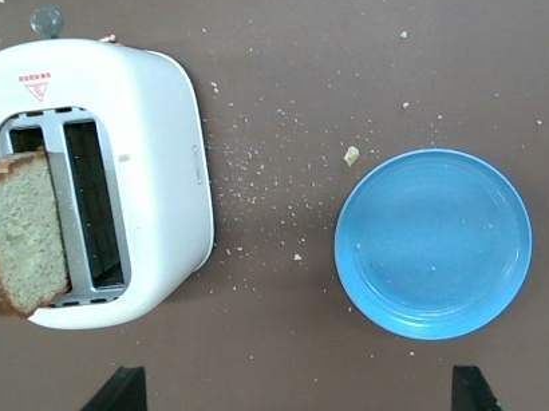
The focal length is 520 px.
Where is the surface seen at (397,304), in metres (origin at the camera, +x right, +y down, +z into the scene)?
(0.131, 0.105, 0.546)

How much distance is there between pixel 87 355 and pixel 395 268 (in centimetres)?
35.8

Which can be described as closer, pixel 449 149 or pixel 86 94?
pixel 86 94

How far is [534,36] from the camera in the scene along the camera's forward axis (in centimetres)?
48.1

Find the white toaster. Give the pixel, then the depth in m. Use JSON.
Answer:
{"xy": [143, 150], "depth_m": 0.397}

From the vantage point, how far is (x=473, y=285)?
53.0cm

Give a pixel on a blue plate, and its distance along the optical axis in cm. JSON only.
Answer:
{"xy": [433, 242], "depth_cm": 52.9}

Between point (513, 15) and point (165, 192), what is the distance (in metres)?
0.371

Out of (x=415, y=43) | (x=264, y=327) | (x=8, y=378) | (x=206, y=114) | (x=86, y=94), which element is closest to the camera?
(x=86, y=94)

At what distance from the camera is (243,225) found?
56.0 cm

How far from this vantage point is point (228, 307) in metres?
0.580

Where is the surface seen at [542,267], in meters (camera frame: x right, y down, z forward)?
(0.284, 0.066, 0.523)

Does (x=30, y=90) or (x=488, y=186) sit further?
(x=488, y=186)

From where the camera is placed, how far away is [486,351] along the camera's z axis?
1.802ft

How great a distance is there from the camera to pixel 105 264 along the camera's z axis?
0.430 metres

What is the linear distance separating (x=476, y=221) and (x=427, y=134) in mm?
103

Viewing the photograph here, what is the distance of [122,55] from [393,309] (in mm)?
358

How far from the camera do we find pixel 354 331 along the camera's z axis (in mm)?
566

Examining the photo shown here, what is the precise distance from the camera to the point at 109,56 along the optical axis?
0.388 metres
